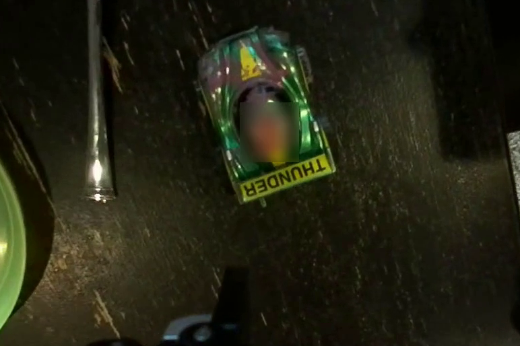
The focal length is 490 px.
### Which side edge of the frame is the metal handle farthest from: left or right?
Right.

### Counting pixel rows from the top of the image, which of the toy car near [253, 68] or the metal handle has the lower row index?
The toy car.

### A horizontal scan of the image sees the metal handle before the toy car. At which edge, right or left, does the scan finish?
Right.

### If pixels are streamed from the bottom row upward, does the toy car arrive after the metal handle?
Yes.

